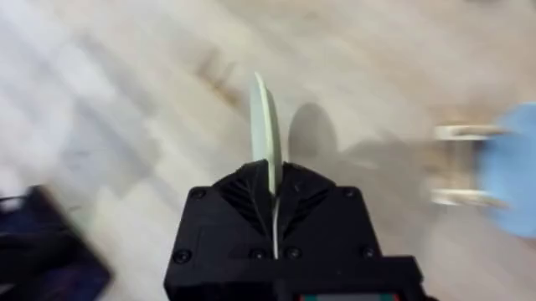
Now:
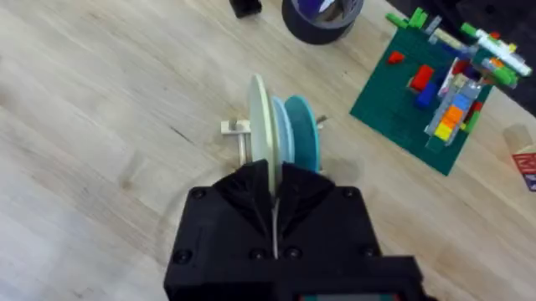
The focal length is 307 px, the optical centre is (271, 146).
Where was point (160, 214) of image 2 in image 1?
hidden
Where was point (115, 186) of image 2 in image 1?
hidden
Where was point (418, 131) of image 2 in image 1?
out of view
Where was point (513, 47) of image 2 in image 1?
out of view
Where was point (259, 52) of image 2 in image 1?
[489, 43]
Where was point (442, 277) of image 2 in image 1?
out of view
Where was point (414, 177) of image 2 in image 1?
out of view
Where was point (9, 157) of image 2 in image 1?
[236, 151]
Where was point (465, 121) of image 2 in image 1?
out of view
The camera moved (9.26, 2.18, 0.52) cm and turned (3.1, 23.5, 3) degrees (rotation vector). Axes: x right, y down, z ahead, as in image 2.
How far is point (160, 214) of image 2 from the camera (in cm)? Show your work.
In image 1: hidden, so can't triangulate
Depth: about 35.8 cm
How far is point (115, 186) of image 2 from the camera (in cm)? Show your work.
In image 1: hidden, so can't triangulate
Depth: about 35.4 cm
